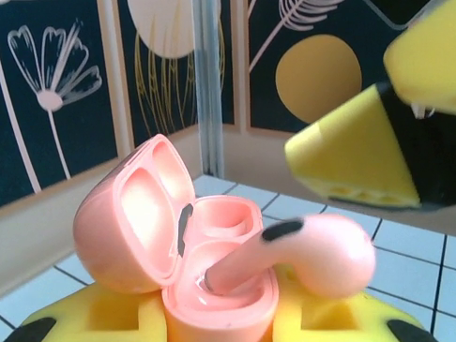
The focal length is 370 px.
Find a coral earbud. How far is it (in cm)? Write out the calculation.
Pixel: (328, 250)
Opposite edges: (226, 256), (374, 256)
Size in the image = 374 − 226 = 148 px
Real size ≈ 2.6 cm
Distance = focal length × real size / size in the image = 370 × 2.6 / 148 = 6.5 cm
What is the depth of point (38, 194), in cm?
57.0
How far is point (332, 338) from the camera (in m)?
0.058
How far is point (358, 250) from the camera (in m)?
0.063
